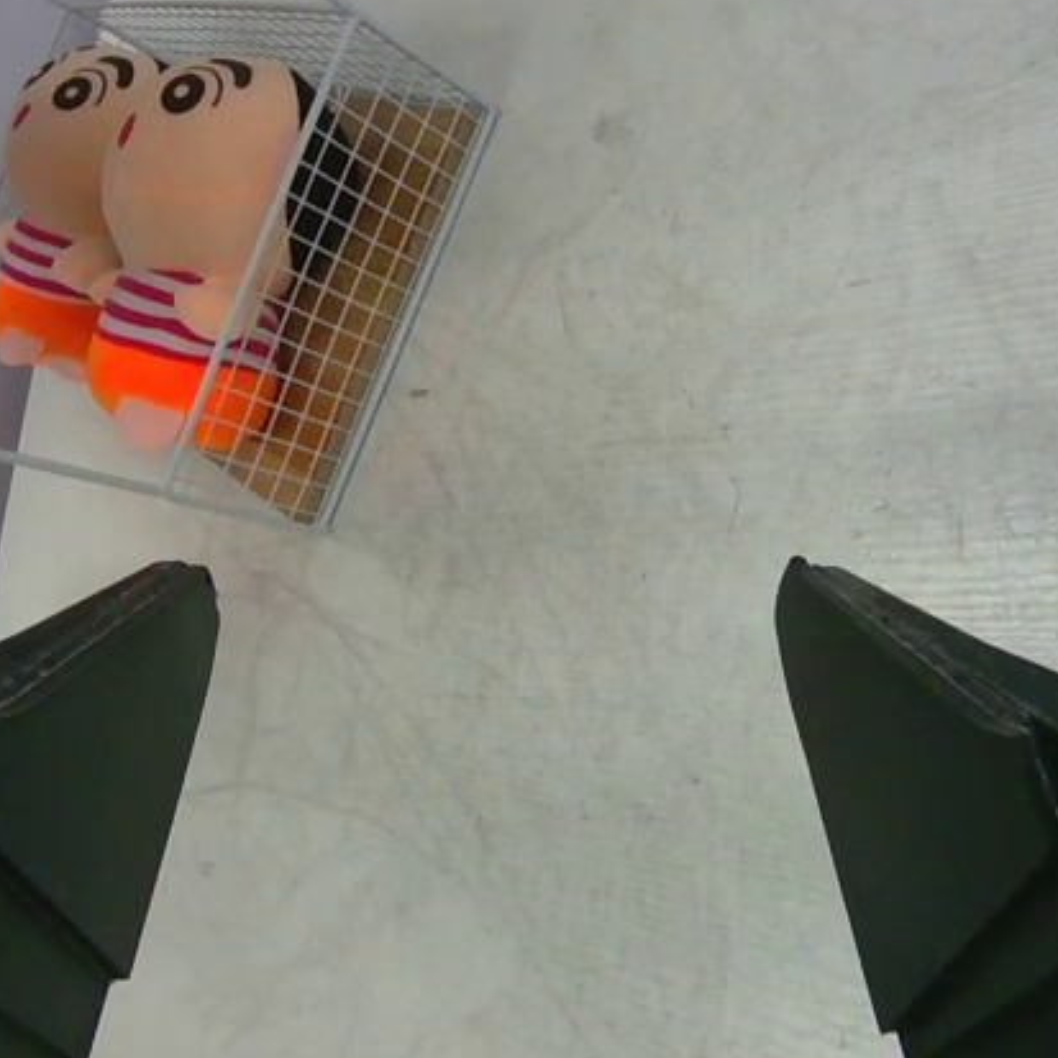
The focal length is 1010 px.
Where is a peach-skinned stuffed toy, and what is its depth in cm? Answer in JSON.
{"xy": [73, 106], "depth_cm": 49.3}
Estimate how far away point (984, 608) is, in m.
0.26
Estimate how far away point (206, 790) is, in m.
0.46
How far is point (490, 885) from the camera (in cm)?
34.1
